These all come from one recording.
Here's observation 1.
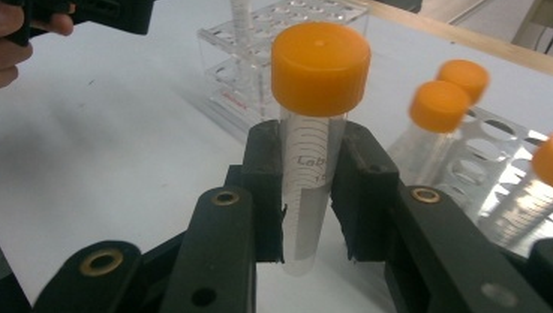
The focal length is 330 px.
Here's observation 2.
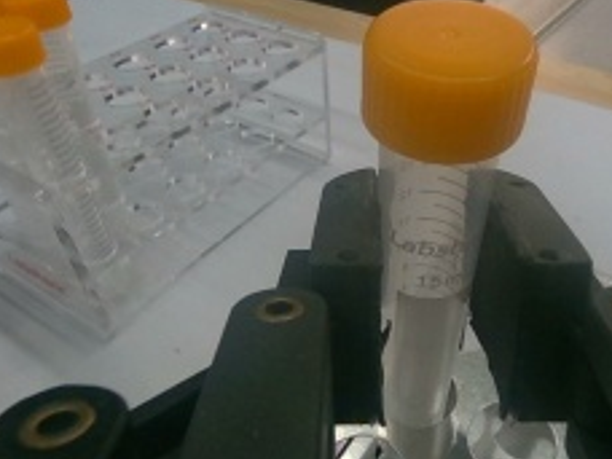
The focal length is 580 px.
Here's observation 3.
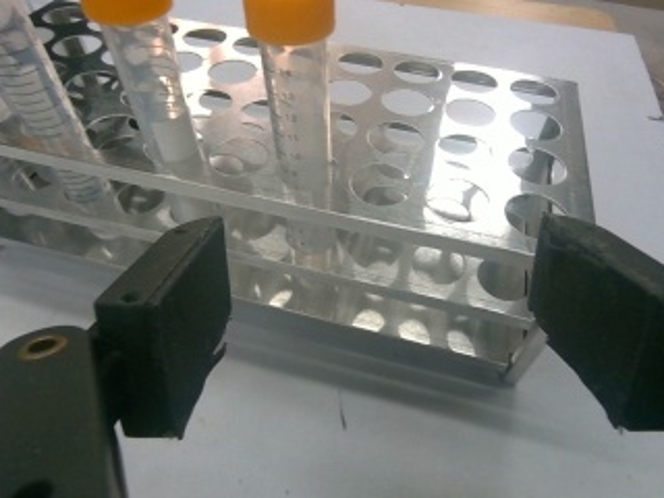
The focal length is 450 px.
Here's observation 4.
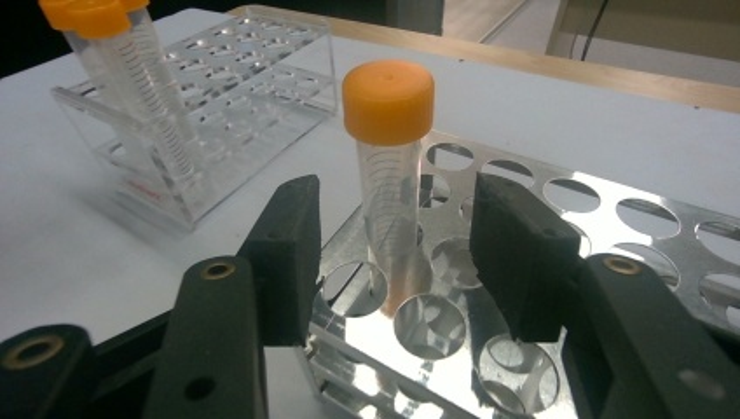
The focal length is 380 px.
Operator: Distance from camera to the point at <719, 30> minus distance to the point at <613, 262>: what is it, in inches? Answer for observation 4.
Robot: The point at <719, 30> is 40.6 inches farther back.
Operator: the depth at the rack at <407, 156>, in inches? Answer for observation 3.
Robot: I'd estimate 5.8 inches.
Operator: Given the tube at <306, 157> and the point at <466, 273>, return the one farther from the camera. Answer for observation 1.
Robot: The more distant is the tube at <306, 157>.
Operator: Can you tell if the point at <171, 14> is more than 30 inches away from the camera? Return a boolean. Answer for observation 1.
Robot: false
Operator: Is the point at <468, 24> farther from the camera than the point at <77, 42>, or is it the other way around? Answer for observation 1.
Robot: The point at <468, 24> is farther.
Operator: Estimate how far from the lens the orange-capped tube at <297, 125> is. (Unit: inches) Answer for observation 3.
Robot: The orange-capped tube at <297, 125> sits about 4.8 inches away.
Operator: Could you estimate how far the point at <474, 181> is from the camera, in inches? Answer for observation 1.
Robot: Roughly 6.5 inches from the viewpoint.
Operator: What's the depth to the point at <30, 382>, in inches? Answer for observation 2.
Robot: Close to 9.1 inches.
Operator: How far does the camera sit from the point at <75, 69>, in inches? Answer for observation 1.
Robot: I'd say 14.5 inches.
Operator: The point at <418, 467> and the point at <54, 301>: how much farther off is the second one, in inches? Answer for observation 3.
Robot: 1.8 inches, approximately.
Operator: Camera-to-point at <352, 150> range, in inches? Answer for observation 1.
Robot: Looks like 3.4 inches.
